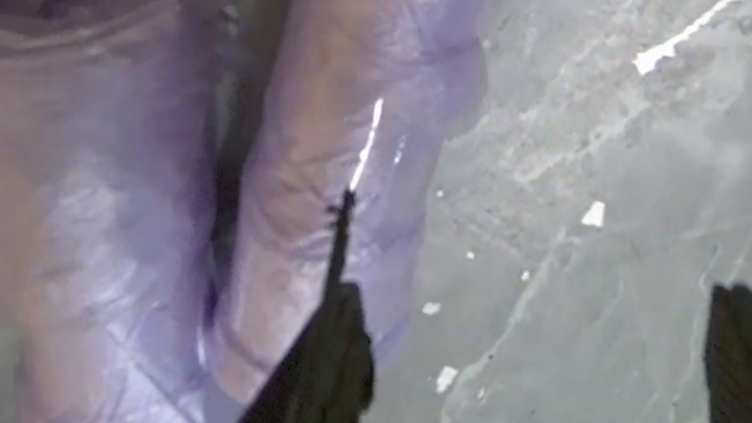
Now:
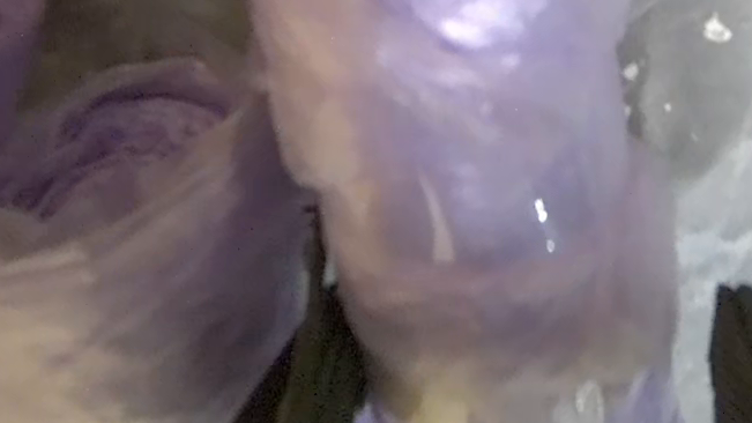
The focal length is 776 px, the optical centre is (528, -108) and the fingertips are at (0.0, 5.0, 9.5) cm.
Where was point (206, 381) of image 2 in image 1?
[149, 154]
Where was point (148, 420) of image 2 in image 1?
[111, 173]
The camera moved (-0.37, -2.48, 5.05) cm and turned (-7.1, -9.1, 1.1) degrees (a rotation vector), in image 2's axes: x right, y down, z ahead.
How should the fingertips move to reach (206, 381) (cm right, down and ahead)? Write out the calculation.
Same point in image 1: (149, 154)
Lens distortion: small
With the camera's turn undone = (149, 154) rotated by (7.1, 9.1, -1.1) degrees = (305, 44)
Shift in y = 44 − 381 = -337 px
Pixels from centre = 44 − (-108) = 152 px
Depth = (focal length × move down − pixels from centre × move ahead) / shift = (776 × (-2.48) − 152 × 5.05) / (-337) = (-1924.48 − 767.6) / (-337) = -2692.08 / (-337) = 8.0 cm
Right of the camera ≈ -3.3 cm
Down from the camera ≈ 4.7 cm
Offset = (right, down, depth) − fingertips = (-3.3, 4.7, 8.0) − (0.0, 5.0, 9.5) = (-3.3, -0.3, -1.5) cm
Is that point where the fingertips would close? maybe
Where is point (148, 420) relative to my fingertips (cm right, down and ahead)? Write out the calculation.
Same point in image 1: (111, 173)
Lens distortion: small
With the camera's turn undone = (111, 173) rotated by (7.1, 9.1, -1.1) degrees = (274, 60)
Shift in y = 60 − 420 = -360 px
Pixels from centre = 60 − (-108) = 168 px
Depth = (focal length × move down − pixels from centre × move ahead) / shift = (776 × (-2.48) − 168 × 5.05) / (-360) = (-1924.48 − 848.4) / (-360) = -2772.88 / (-360) = 7.7 cm
Right of the camera ≈ -3.8 cm
Down from the camera ≈ 4.9 cm
Offset = (right, down, depth) − fingertips = (-3.8, 4.9, 7.7) − (0.0, 5.0, 9.5) = (-3.8, -0.1, -1.8) cm
Is that point where the fingertips would close? maybe
